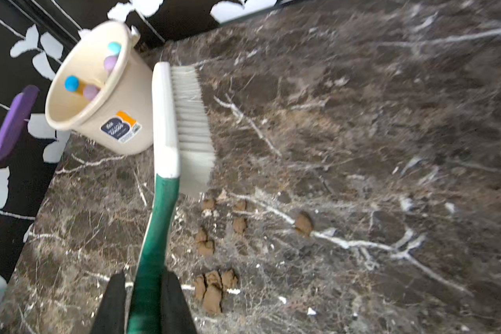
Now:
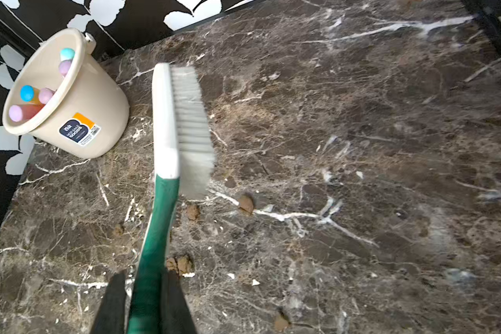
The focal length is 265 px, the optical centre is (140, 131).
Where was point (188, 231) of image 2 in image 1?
[233, 244]
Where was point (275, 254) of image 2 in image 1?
[336, 284]
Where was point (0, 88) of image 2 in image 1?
[41, 78]
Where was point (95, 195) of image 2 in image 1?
[133, 192]
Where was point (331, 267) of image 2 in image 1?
[407, 309]
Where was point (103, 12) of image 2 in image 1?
[146, 1]
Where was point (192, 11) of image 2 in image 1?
[243, 2]
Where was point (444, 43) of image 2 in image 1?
out of view
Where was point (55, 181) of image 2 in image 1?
[91, 173]
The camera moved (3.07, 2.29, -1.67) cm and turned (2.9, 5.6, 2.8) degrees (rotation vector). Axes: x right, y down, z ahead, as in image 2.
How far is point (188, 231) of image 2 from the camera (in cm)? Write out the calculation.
Match in image 1: (233, 244)
Lens distortion: small, but non-square pixels can throw off triangulation
Estimated depth ≈ 38.4 cm
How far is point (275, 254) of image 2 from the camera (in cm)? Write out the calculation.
Match in image 1: (336, 284)
Lens distortion: small, but non-square pixels can throw off triangulation
Estimated depth ≈ 30.9 cm
